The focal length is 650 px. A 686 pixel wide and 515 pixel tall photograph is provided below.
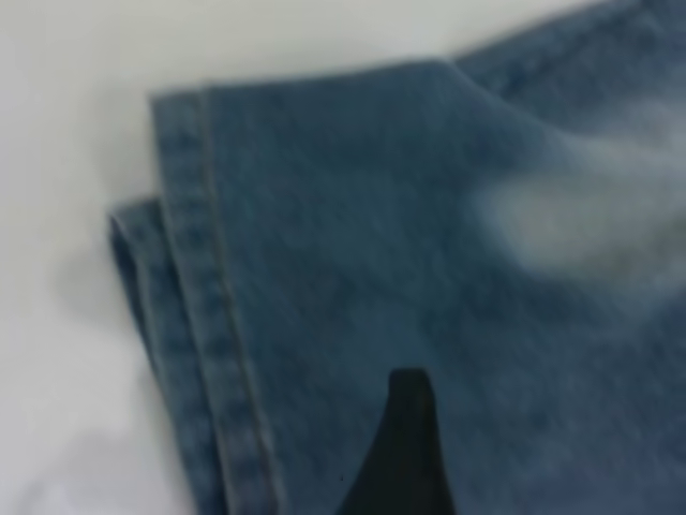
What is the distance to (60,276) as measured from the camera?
22.0 centimetres

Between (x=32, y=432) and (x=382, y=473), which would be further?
(x=32, y=432)

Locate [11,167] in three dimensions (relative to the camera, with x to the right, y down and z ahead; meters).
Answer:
(-0.114, -0.033, 0.224)

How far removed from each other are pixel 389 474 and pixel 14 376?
0.17 meters

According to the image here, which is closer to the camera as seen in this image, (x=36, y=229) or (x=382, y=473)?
(x=382, y=473)

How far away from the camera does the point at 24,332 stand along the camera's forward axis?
0.21 m

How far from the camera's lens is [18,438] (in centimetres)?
20.7

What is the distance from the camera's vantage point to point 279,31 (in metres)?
0.25

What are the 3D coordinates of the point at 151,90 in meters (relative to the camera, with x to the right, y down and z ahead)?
(-0.072, -0.063, 0.240)

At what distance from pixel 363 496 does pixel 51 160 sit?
18.8cm

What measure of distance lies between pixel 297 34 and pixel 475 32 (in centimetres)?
7.4

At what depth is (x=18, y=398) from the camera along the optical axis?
0.687ft

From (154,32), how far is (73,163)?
0.192 feet

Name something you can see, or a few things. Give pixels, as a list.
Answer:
- leg hem (204, 322)

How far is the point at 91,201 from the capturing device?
0.745 feet

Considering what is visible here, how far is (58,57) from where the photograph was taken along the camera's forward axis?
9.26 inches

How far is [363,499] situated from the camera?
0.08 meters
